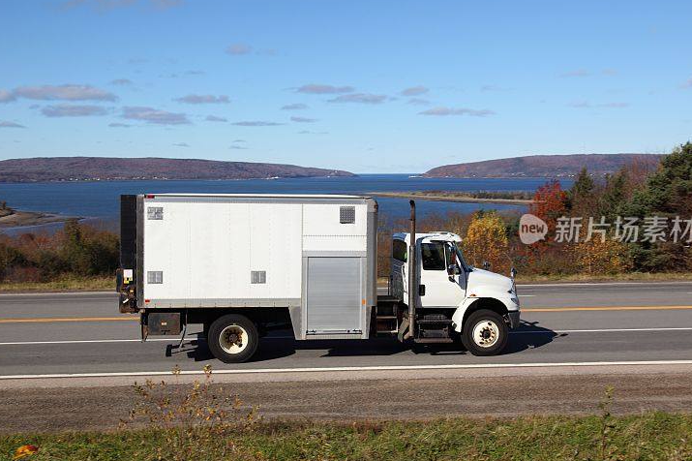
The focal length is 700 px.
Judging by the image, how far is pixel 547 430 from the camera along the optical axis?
987cm

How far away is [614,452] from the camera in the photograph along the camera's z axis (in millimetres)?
8253

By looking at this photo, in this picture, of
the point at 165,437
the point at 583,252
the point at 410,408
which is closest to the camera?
the point at 165,437

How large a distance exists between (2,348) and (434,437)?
1138 centimetres

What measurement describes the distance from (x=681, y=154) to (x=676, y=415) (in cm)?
3945

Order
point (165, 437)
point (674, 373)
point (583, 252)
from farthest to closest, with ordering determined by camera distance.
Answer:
point (583, 252)
point (674, 373)
point (165, 437)

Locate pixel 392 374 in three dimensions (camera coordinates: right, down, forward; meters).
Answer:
(0.91, 2.83, 13.71)

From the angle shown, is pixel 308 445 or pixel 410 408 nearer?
pixel 308 445

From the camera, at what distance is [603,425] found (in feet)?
29.9

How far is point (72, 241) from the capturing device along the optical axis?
40887 mm

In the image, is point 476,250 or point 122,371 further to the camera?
point 476,250

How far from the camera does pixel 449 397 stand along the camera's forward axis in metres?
12.0

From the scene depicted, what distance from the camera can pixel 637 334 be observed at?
1759 cm

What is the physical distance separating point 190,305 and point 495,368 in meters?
6.32

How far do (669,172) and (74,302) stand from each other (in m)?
37.5

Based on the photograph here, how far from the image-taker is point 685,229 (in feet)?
142

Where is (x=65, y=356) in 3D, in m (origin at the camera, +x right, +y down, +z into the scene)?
(-6.16, 2.77, 15.30)

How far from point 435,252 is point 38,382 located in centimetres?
833

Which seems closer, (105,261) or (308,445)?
(308,445)

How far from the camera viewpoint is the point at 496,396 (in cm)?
1201

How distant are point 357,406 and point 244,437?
254cm

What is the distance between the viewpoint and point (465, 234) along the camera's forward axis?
47.3m

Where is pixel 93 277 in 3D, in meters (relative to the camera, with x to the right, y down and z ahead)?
(-12.54, 2.33, 34.61)
